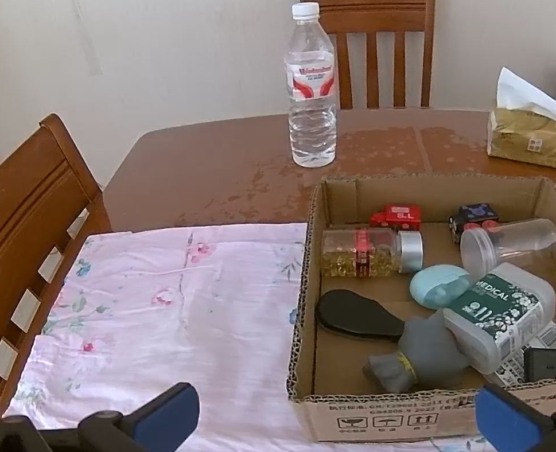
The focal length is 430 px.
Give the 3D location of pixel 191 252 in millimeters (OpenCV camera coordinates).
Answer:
(-98, 28, 476)

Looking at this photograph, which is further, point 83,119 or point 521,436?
point 83,119

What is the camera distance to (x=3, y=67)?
1324 millimetres

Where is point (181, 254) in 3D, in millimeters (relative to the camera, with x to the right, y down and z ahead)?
(-110, 31, 477)

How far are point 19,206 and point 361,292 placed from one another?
479mm

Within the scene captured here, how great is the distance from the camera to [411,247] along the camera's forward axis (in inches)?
14.26

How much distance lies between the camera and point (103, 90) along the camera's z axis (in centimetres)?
139.8

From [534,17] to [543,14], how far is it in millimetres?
36

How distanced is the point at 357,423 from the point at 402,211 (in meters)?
0.23

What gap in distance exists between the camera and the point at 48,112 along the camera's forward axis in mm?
1462

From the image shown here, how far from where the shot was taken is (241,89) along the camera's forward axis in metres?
1.37

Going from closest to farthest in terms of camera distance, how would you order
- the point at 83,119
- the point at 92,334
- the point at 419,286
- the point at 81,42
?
the point at 419,286, the point at 92,334, the point at 81,42, the point at 83,119

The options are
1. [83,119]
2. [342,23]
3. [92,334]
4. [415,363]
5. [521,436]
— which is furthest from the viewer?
[83,119]

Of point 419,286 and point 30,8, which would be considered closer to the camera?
point 419,286

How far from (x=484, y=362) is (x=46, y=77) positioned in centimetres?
163.6

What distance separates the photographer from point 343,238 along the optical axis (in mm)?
380

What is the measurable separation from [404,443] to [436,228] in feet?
0.78

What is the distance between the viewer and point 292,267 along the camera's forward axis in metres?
0.44

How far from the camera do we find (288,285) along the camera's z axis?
0.42 metres

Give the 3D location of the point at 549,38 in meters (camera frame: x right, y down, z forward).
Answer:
(0.839, -0.648, 1.085)

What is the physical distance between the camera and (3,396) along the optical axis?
14.44 inches

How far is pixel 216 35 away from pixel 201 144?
0.74m

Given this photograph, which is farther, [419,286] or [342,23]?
[342,23]
